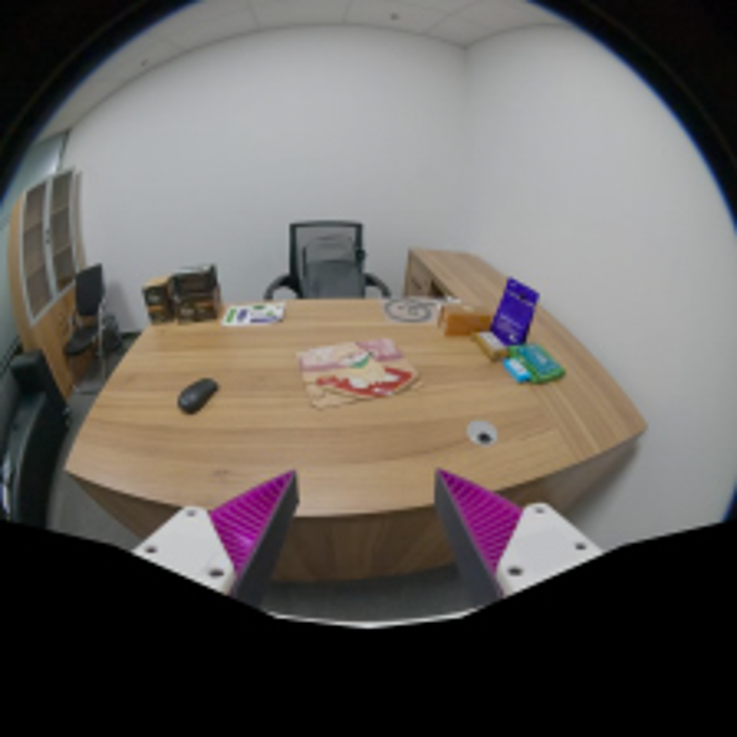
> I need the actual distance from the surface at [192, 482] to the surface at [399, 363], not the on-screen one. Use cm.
52.8
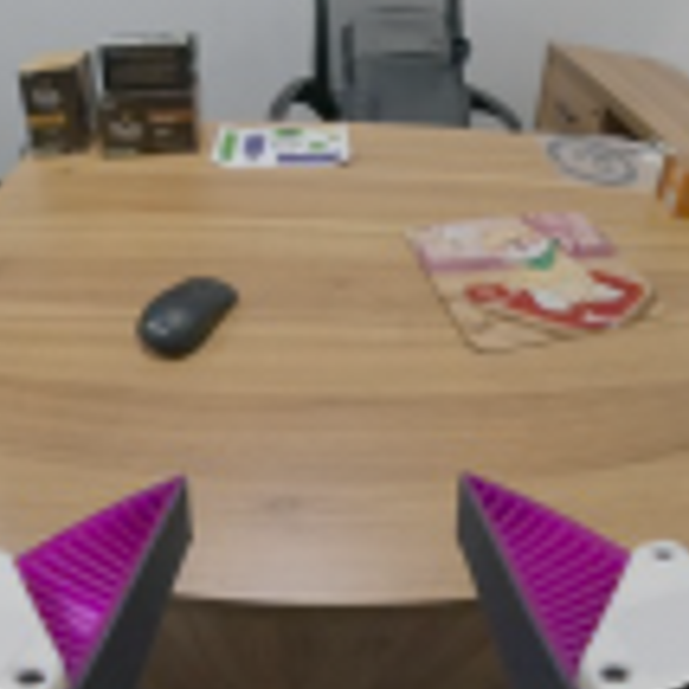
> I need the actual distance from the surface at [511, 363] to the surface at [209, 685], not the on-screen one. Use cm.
57.0
